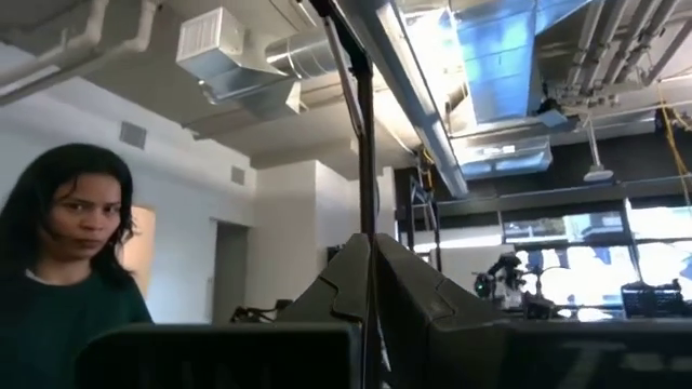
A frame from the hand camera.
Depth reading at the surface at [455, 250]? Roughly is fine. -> Around 3.6 metres
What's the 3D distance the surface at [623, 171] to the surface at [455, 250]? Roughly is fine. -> Around 1.7 metres
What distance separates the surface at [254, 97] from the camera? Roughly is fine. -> Around 2.1 metres
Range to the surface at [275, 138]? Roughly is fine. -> Around 3.3 metres
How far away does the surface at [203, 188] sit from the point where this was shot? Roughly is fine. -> Around 3.1 metres
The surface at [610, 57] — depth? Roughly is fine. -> Around 2.3 metres
